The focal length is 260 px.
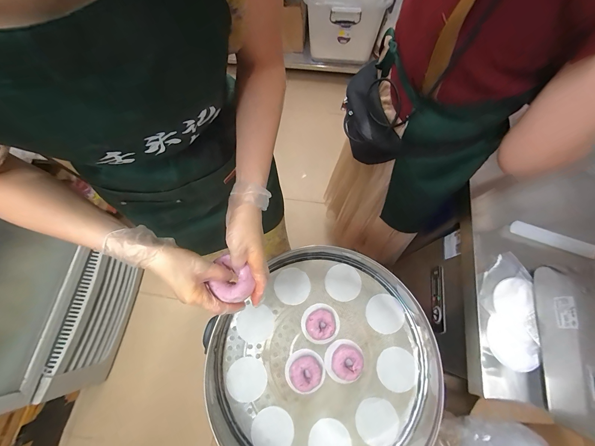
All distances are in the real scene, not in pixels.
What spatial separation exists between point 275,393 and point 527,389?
0.492 m

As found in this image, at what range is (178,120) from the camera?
11.78 inches

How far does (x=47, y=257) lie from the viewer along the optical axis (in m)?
0.912

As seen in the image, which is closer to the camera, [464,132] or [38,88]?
[38,88]

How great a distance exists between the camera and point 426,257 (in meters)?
0.762

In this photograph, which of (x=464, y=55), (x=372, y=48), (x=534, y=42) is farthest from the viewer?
(x=372, y=48)

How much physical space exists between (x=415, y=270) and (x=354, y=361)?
1.092ft

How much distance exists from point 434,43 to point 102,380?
1.550 m

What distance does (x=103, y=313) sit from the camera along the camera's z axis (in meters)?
1.089

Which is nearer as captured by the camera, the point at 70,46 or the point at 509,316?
the point at 70,46

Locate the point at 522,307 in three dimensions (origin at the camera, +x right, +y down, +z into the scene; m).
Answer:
(0.415, 0.156, 0.490)

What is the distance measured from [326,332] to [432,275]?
0.344 metres

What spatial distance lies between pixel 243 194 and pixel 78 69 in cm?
20.8

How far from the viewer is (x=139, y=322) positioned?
1.277 m

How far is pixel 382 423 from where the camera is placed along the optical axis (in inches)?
23.76

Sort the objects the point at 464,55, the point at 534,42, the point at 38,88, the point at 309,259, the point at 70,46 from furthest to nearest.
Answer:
1. the point at 309,259
2. the point at 464,55
3. the point at 534,42
4. the point at 38,88
5. the point at 70,46

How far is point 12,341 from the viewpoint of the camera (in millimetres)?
813

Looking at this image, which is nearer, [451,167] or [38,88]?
[38,88]

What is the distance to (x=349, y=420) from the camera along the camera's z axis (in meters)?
0.613

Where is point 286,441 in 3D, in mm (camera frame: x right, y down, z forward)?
(-25, 497, 600)

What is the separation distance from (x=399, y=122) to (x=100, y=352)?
138.0 centimetres

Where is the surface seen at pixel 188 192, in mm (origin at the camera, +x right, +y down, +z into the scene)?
(-197, -55, 478)

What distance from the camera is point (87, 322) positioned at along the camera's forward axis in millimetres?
1013
